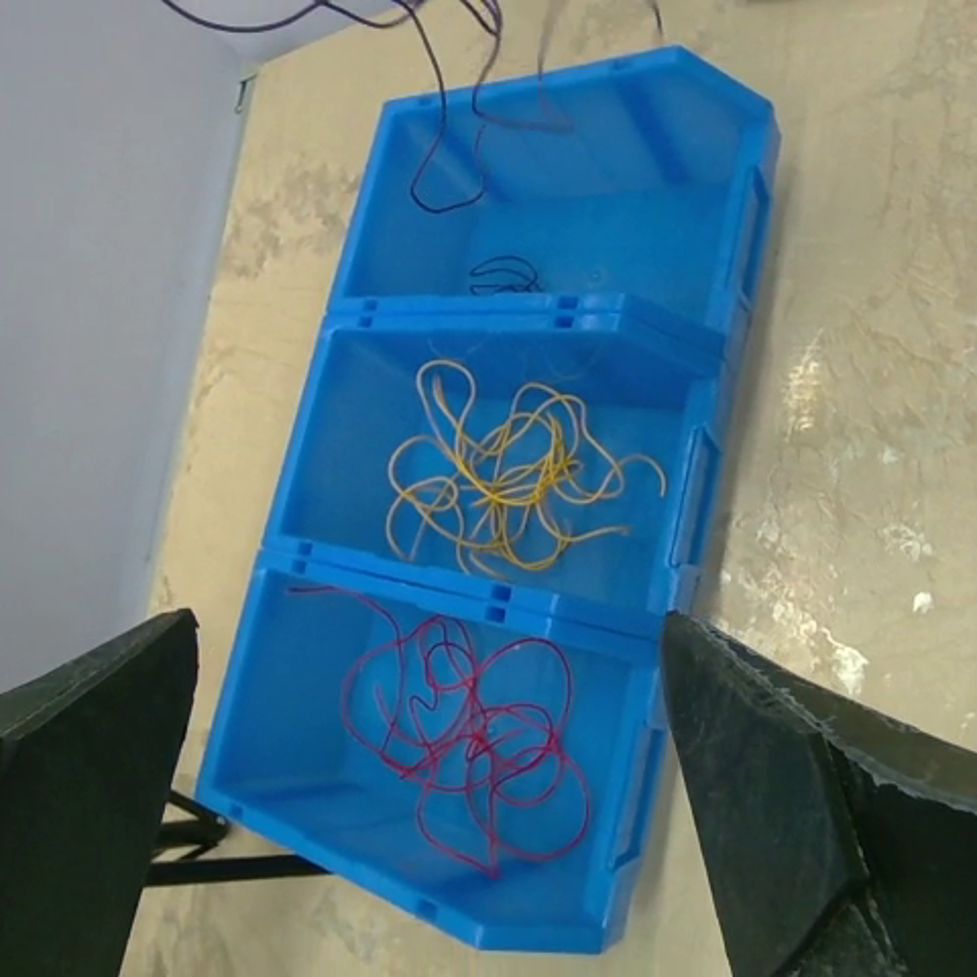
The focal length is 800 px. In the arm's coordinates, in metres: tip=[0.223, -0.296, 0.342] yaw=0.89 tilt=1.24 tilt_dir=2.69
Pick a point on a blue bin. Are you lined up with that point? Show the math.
Blue bin: at (285, 772)
Where the gripper would land if it went straight down: (790, 712)
Error right in the picture ≈ -0.296 m
Error up in the picture ≈ -0.029 m
Picture right, in the arm's axes = (cos(yaw), sin(yaw)) = (cos(0.89), sin(0.89)) = (0.629, 0.777)
Picture up, in the arm's axes = (-sin(yaw), cos(yaw)) = (-0.777, 0.629)
Move = error right * picture right + error up * picture up = -0.296 * (0.629, 0.777) + (-0.029) * (-0.777, 0.629) = (-0.164, -0.248) m
Goal = tip + move = (0.223, -0.296) + (-0.164, -0.248) = (0.059, -0.544) m
Distance to move = sqrt((-0.164)^2 + (-0.248)^2) = 0.297 m
Lined up (within 0.02 m)? 0.297 >= 0.02, so no
